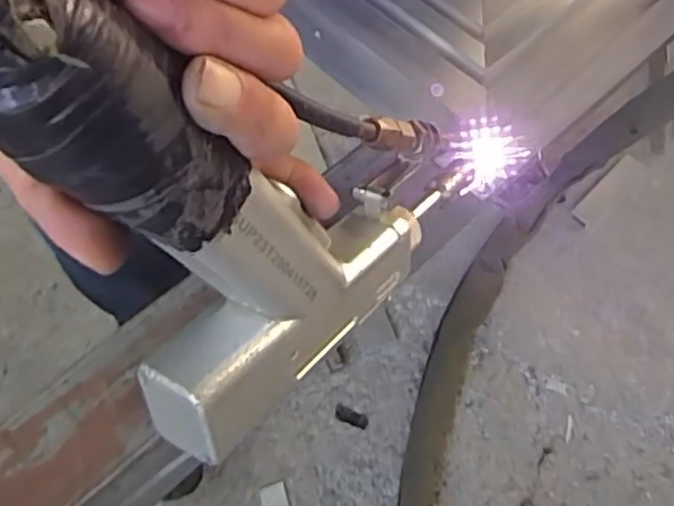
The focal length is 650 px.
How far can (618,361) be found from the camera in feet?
2.633

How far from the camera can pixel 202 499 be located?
0.823 m

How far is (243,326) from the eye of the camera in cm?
25.4

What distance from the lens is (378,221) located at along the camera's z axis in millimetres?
310

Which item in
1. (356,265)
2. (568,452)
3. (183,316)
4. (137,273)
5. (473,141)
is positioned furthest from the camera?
(568,452)

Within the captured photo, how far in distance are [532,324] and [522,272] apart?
0.247 ft

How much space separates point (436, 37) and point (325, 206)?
0.230 metres

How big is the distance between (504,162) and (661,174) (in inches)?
25.82

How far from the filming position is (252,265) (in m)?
0.228

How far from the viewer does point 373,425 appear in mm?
835

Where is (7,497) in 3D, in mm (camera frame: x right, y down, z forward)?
(-184, 139, 410)

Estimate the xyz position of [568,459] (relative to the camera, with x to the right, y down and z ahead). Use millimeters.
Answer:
(287, 255, 779)

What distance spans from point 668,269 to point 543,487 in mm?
344

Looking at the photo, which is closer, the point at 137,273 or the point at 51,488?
the point at 51,488

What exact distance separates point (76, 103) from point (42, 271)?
3.089ft

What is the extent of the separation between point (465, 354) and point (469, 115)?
19.79 inches

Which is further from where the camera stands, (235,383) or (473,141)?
(473,141)

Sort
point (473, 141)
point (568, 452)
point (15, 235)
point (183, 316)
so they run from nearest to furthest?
point (473, 141) < point (183, 316) < point (568, 452) < point (15, 235)

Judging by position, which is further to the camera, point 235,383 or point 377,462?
point 377,462

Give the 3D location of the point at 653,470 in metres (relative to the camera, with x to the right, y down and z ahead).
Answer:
(0.387, 0.267, 0.756)

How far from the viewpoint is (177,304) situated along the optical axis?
453 millimetres

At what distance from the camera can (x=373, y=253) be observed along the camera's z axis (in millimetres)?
295

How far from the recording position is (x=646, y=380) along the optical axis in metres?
0.786
